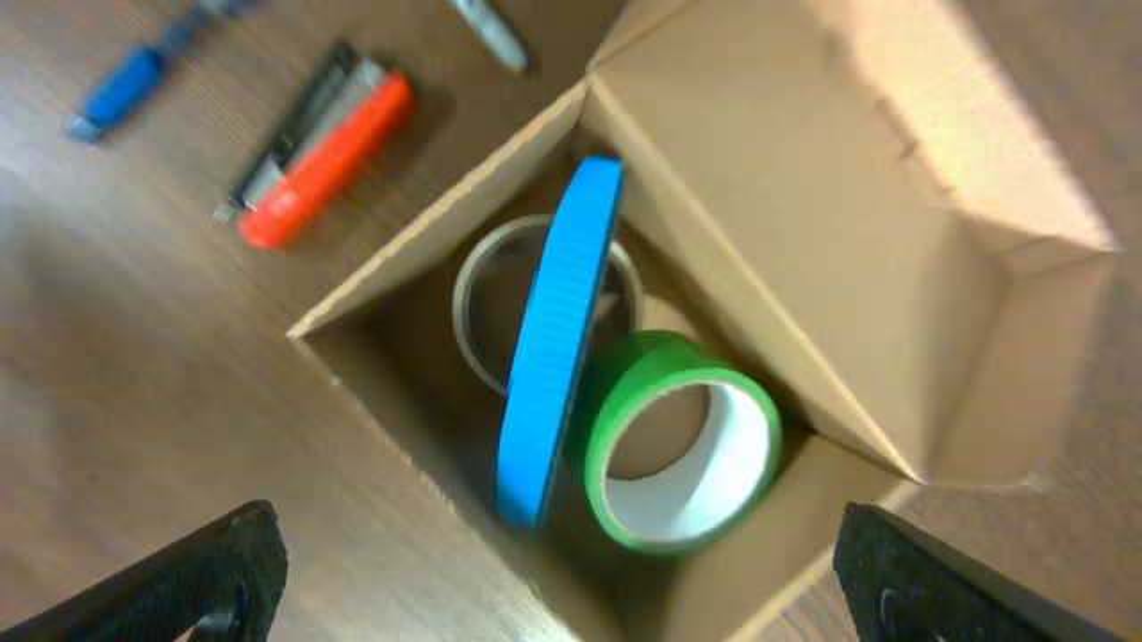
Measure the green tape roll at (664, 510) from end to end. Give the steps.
Real size ≈ 9.8 cm
Edge pixels: (620, 342), (723, 530)
Size in the image = √((723 - 620)² + (530 - 342)²) = 214 px
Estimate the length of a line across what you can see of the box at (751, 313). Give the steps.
Real size ≈ 19.2 cm
Edge pixels: (551, 104), (915, 483)
Size in the image = √((915 - 551)² + (483 - 104)²) = 525 px
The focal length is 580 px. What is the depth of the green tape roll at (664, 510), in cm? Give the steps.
Distance from the camera = focal length × real size / size in the image = 580 × 9.8 / 214 = 26.6 cm
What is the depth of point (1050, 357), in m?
0.221
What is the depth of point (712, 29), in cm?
22.6
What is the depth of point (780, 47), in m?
0.244
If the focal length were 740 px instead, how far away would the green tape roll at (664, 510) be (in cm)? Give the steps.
Distance from the camera = focal length × real size / size in the image = 740 × 9.8 / 214 = 33.9 cm
